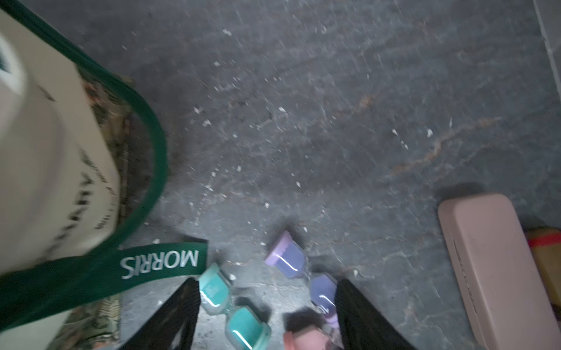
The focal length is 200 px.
How far away is the purple hourglass located at [288, 262] from the hand's fingertips?
The gap from the gripper tips to the purple hourglass located at [288, 262] is around 13.6 cm.
How far away is the teal hourglass located at [232, 312] from the hand's fingertips?
The gap from the gripper tips to the teal hourglass located at [232, 312] is around 19.4 cm.
How far away is the green tag located at [161, 262] from the hand's fingertips?
The gap from the gripper tips to the green tag located at [161, 262] is around 19.2 cm.
How far away is the flat pink case located at [491, 266] from the hand's fingertips?
The gap from the gripper tips to the flat pink case located at [491, 266] is around 27.8 cm.
